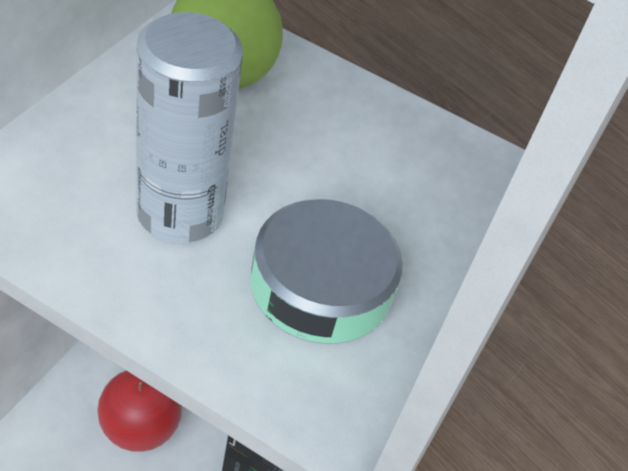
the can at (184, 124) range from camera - 45.1 cm
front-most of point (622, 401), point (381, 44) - point (622, 401)
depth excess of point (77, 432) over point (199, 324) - 28.3 cm
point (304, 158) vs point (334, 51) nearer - point (304, 158)
